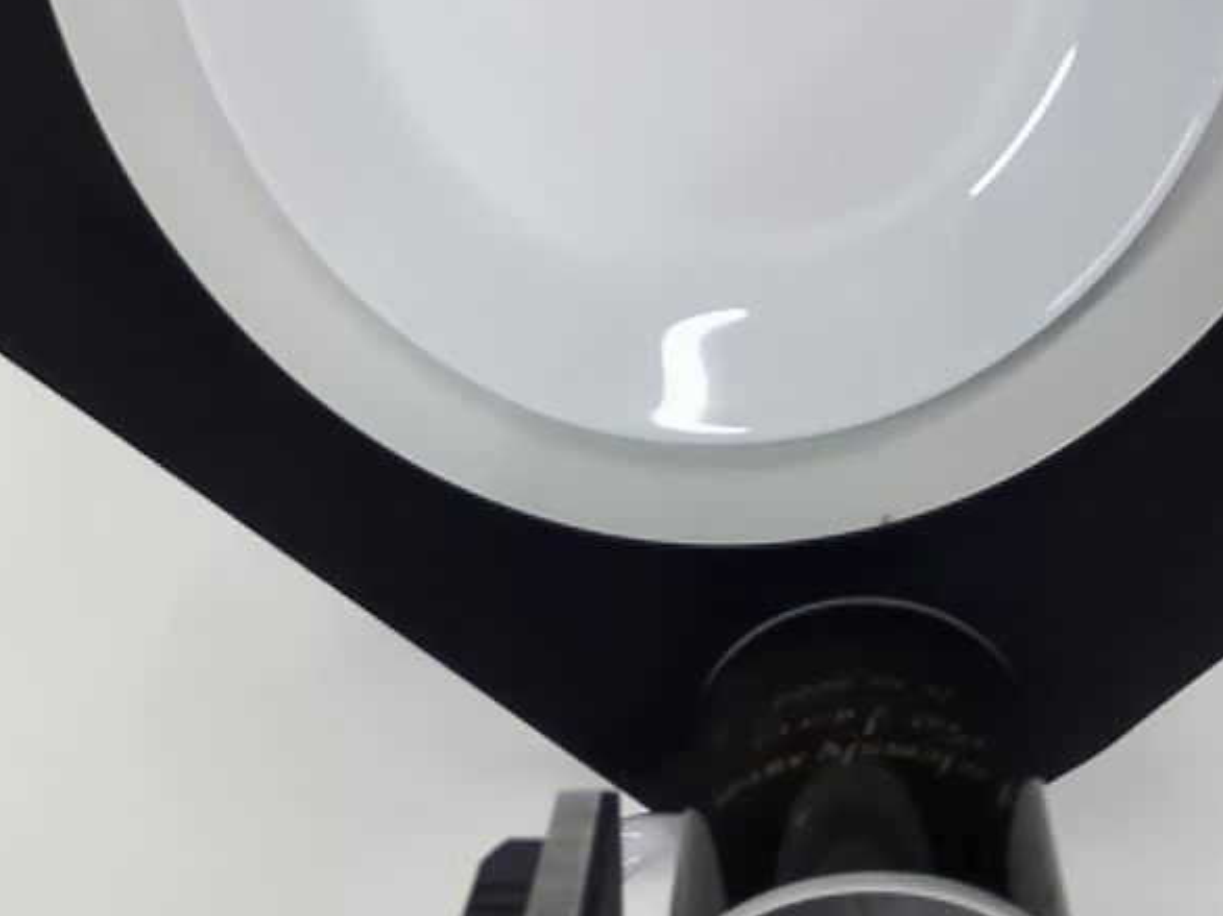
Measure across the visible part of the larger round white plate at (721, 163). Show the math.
Physical size ~ 17.8 cm
Edges: (264, 179), (1171, 179)
Apparent size = 1171 - 264 = 907 px
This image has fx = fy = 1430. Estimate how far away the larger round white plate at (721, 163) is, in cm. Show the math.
Distance from the camera = focal length * physical size / apparent size = 1430 * 17.8 / 907 = 28.1 cm
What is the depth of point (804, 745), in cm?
30.9
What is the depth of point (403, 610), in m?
0.362
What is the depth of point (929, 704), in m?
0.318
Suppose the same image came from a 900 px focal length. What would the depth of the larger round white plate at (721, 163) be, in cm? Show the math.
Distance from the camera = focal length * physical size / apparent size = 900 * 17.8 / 907 = 17.7 cm
